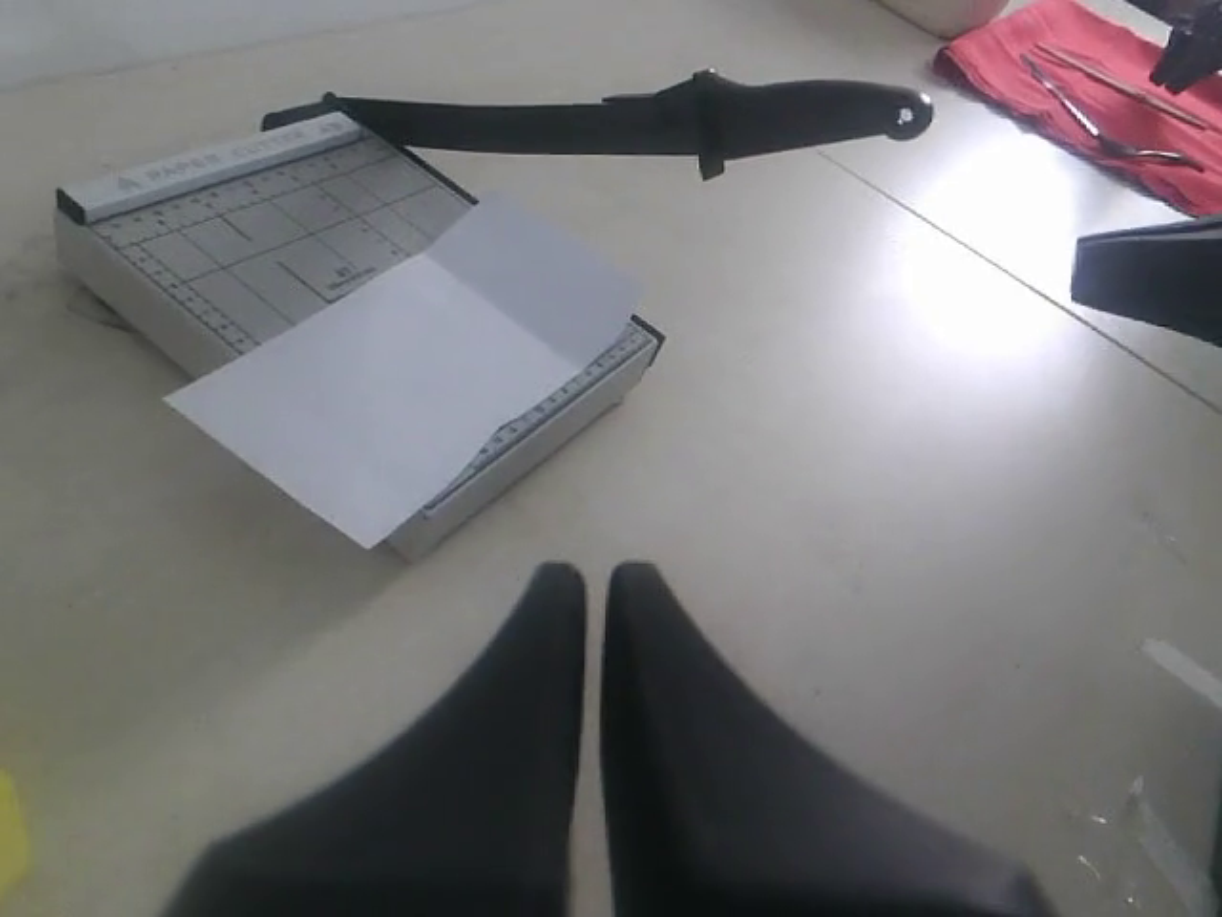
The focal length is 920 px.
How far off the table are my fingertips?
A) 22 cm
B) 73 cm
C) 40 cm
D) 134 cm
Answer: A
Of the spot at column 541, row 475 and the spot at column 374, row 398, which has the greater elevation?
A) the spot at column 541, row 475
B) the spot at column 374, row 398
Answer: B
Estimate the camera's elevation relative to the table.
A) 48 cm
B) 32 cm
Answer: B
